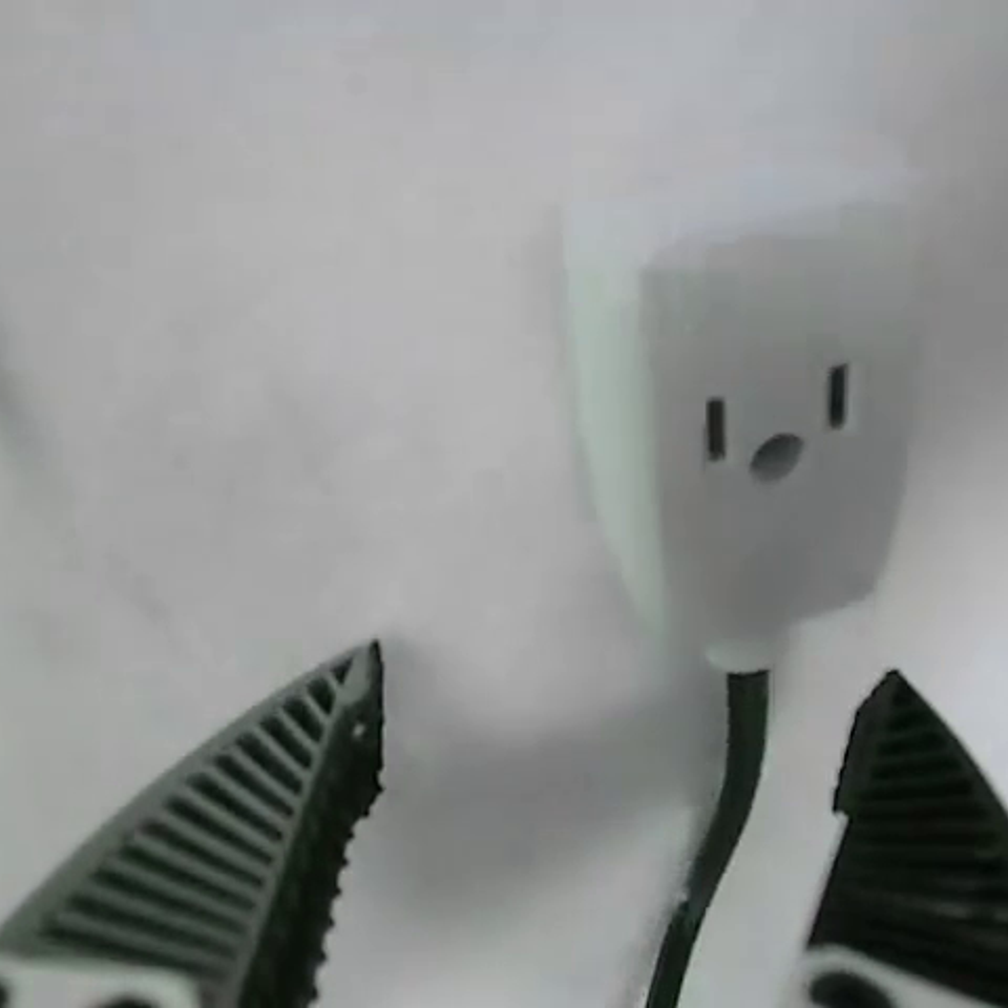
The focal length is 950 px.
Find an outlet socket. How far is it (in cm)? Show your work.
Location: (773, 442)
Edge pixels: (581, 428), (912, 397)
Size in pixels = √((912 - 581)² + (428 - 397)²) = 332 px
True size ≈ 4.0 cm
Distance = focal length × true size / size in pixels = 950 × 4.0 / 332 = 11.4 cm
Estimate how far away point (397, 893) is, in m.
0.16
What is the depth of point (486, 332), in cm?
10.9
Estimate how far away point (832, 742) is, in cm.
15.8
